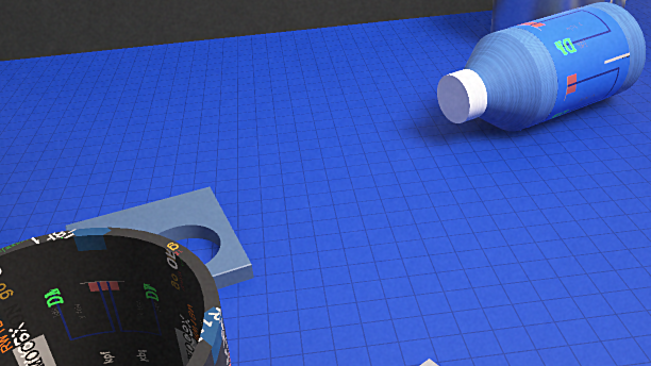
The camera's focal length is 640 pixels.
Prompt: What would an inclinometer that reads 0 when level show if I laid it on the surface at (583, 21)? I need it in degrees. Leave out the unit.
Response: 18

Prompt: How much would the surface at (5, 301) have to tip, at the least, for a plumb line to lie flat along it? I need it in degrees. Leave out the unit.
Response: 1

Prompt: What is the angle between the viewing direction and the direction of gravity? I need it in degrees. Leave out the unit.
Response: 58

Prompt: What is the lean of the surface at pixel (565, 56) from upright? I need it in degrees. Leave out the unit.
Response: 37

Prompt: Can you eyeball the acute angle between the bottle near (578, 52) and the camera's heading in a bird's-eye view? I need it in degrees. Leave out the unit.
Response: 62

